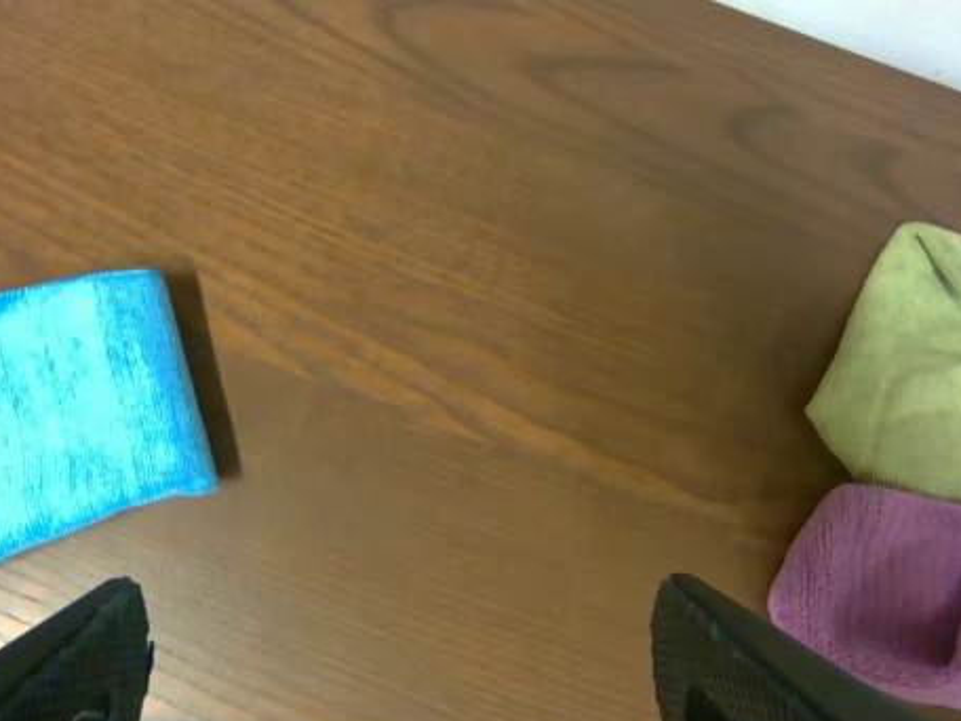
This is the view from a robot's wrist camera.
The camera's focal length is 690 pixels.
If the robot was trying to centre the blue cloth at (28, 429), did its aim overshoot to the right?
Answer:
yes
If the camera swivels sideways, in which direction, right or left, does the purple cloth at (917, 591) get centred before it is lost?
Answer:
right
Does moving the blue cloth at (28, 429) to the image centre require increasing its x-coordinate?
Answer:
yes
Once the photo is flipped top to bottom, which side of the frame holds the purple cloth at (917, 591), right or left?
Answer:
right
